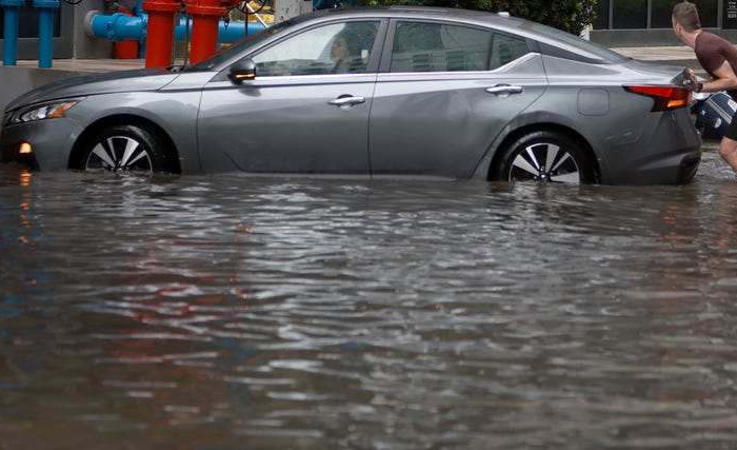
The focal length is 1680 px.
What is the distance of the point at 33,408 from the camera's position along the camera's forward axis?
5690 millimetres

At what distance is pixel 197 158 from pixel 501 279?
3.72 meters

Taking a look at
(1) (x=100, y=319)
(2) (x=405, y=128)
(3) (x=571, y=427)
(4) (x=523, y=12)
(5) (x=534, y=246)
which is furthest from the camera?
(4) (x=523, y=12)

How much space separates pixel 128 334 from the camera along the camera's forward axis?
6.92 metres

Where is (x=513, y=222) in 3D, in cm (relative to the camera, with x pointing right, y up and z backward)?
(88, 1, -1024)

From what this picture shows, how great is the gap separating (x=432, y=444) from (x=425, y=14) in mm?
6767

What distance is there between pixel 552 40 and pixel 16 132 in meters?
3.80

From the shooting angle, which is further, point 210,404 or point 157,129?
point 157,129

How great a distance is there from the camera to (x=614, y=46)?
30807 millimetres

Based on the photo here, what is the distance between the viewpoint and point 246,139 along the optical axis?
450 inches

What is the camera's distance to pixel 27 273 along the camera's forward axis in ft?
27.3

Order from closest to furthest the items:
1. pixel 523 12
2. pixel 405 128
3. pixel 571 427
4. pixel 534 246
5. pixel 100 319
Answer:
pixel 571 427, pixel 100 319, pixel 534 246, pixel 405 128, pixel 523 12

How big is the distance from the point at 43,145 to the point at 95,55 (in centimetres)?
1097

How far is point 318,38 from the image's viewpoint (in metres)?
11.6

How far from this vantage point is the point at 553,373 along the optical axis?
6.33 metres

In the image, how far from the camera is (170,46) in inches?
636

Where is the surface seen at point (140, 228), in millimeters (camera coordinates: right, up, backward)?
(-1323, -18, -9786)

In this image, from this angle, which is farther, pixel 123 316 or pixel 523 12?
pixel 523 12

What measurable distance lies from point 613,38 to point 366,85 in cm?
2026

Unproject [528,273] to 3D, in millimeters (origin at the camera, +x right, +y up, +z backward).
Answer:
(808, -245, -8513)

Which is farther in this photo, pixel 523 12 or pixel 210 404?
pixel 523 12

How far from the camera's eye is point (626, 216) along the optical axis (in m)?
10.6

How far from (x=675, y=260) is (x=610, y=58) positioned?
294 cm
